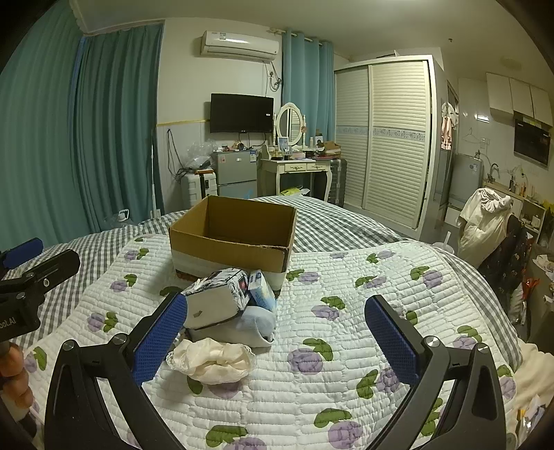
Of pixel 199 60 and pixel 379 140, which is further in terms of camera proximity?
pixel 379 140

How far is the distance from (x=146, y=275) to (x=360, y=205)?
264.1cm

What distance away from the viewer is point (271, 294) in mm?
328

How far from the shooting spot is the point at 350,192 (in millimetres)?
2687

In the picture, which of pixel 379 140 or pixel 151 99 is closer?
pixel 151 99

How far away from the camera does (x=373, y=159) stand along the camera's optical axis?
88.27 inches

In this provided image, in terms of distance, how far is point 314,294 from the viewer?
15.10 inches

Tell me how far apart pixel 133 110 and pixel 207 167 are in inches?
41.26

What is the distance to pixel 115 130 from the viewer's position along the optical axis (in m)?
1.44

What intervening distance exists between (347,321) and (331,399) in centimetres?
13.3

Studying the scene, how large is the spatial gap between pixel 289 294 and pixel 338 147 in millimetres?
2387

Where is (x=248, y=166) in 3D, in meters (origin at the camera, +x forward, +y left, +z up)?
(1.938, 0.269, 0.626)

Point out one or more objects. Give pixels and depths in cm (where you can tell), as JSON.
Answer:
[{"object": "dressing table", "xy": [298, 166], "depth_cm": 214.1}, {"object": "cream cloth", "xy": [211, 360], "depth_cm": 20.1}, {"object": "wardrobe", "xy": [388, 138], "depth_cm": 198.3}, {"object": "pale blue sock", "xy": [256, 322], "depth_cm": 24.6}, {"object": "flowered quilt", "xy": [346, 329], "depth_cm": 28.6}, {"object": "open cardboard box", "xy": [235, 237]}]

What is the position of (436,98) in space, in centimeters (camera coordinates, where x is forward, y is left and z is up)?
(133.7, -157.7, 132.3)

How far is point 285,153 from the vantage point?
7.154 ft

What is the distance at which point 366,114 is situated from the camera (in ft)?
7.01

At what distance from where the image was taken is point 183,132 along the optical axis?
180.0cm
